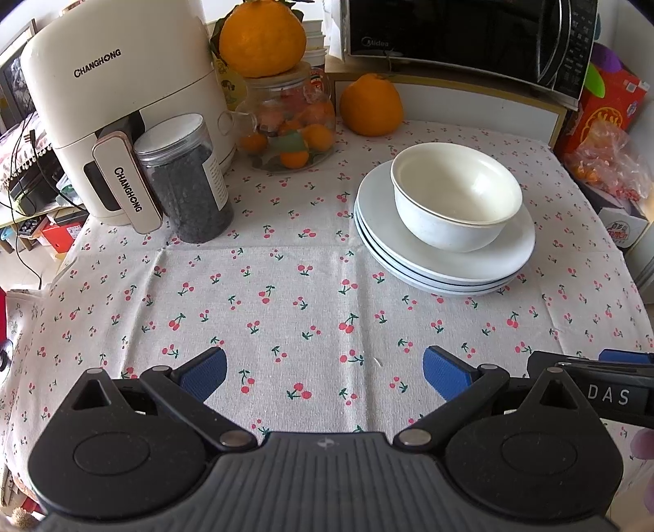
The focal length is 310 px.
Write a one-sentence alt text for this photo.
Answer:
A robot gripper reaches over a table with a cherry-patterned cloth, holding stacked white dishes, a cream-coloured appliance, a jar of dark contents and some orange fruit.
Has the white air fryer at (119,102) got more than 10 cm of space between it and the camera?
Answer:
Yes.
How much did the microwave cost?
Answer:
I can't tell the microwave's price from this photo.
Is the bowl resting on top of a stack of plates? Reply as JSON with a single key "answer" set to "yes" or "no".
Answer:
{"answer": "yes"}
